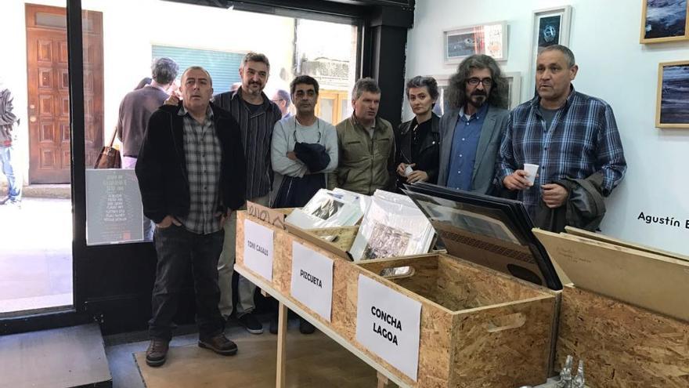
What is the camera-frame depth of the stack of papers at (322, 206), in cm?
204.9
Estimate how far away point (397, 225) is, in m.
1.82
